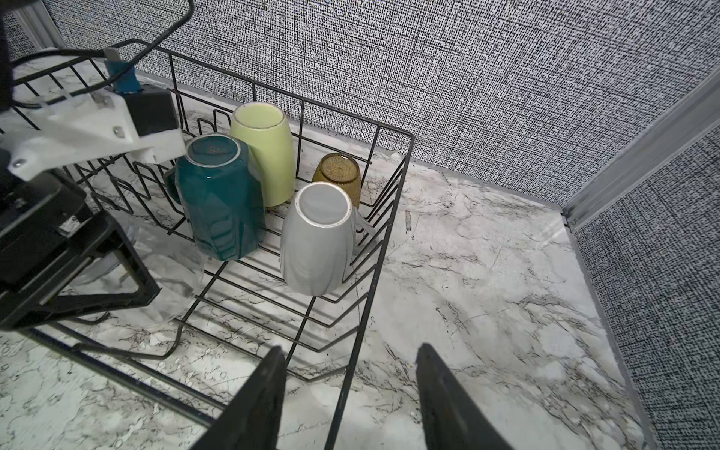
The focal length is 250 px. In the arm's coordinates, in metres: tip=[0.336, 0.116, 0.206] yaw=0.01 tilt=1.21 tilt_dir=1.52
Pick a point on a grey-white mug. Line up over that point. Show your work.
Grey-white mug: at (321, 222)
Going straight down, the gripper lands at: (313, 420)
Offset right in the image: about -0.011 m (measured parallel to the ground, though from here the point appears right of the landing spot)
Offset up in the image: about 0.116 m
Image right, in the arm's axes = (cos(yaw), sin(yaw)) = (cos(0.01), sin(0.01)) = (1.000, 0.010)
Image up, in the arm's axes = (-sin(yaw), cos(yaw)) = (-0.010, 1.000)
Move = offset right * image right + offset up * image up = -0.011 * (1.000, 0.010) + 0.116 * (-0.010, 1.000) = (-0.012, 0.116) m
Target = tip + move = (0.336, 0.116) + (-0.012, 0.116) = (0.324, 0.232) m
Distance to move = sqrt((-0.012)^2 + 0.116^2) = 0.117 m
Lined up already (within 0.02 m)? 0.117 >= 0.02, so no
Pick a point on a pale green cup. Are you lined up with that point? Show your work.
Pale green cup: at (261, 127)
Going straight down, the gripper lands at: (313, 420)
Offset right in the image: about -0.086 m
Offset up in the image: about 0.233 m
Image right, in the arm's axes = (cos(yaw), sin(yaw)) = (cos(0.01), sin(0.01)) = (1.000, 0.010)
Image up, in the arm's axes = (-sin(yaw), cos(yaw)) = (-0.010, 1.000)
Move = offset right * image right + offset up * image up = -0.086 * (1.000, 0.010) + 0.233 * (-0.010, 1.000) = (-0.088, 0.232) m
Target = tip + move = (0.336, 0.116) + (-0.088, 0.232) = (0.248, 0.348) m
Distance to move = sqrt((-0.088)^2 + 0.232^2) = 0.248 m
Lined up (within 0.02 m)? 0.248 >= 0.02, so no
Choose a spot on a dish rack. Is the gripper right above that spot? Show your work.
Dish rack: at (256, 289)
Going straight down, the gripper lands at: (313, 420)
Offset right in the image: about -0.078 m
Offset up in the image: about 0.117 m
Image right, in the arm's axes = (cos(yaw), sin(yaw)) = (cos(0.01), sin(0.01)) = (1.000, 0.010)
Image up, in the arm's axes = (-sin(yaw), cos(yaw)) = (-0.010, 1.000)
Move = offset right * image right + offset up * image up = -0.078 * (1.000, 0.010) + 0.117 * (-0.010, 1.000) = (-0.079, 0.116) m
Target = tip + move = (0.336, 0.116) + (-0.079, 0.116) = (0.257, 0.232) m
Distance to move = sqrt((-0.079)^2 + 0.116^2) = 0.140 m
Lined up (within 0.02 m)? 0.140 >= 0.02, so no
